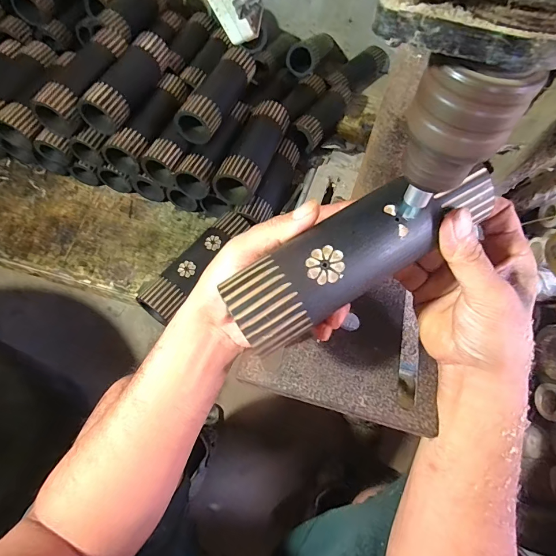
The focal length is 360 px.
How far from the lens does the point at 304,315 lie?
0.21 meters

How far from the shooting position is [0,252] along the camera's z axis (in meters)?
0.52

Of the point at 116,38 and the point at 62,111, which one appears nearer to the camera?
the point at 62,111

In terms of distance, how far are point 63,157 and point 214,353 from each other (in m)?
0.45

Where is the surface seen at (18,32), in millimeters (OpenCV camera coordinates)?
(-460, -435, 631)

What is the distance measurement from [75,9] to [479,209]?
2.537ft

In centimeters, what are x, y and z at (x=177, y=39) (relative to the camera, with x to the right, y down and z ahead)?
(-18.1, -43.0, 64.2)

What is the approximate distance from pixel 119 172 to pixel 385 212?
46.9cm

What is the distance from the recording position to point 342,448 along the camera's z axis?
890 mm

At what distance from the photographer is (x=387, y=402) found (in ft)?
0.91

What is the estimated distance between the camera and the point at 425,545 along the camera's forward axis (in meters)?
0.26

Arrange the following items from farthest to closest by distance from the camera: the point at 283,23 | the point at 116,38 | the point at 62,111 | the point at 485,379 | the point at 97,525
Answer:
the point at 283,23 → the point at 116,38 → the point at 62,111 → the point at 97,525 → the point at 485,379

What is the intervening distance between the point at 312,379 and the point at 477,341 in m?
0.12

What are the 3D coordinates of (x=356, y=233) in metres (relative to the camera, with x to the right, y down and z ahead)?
(0.046, -0.026, 0.210)

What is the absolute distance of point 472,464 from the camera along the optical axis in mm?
248

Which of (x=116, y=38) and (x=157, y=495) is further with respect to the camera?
(x=116, y=38)

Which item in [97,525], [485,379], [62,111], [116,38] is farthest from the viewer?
[116,38]

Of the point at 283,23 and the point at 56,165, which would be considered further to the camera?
the point at 283,23

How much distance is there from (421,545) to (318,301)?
8.29 inches

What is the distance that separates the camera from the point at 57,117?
1.606ft

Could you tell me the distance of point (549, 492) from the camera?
1.551 ft

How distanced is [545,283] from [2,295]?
124.2 cm

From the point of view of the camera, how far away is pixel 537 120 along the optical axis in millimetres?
531
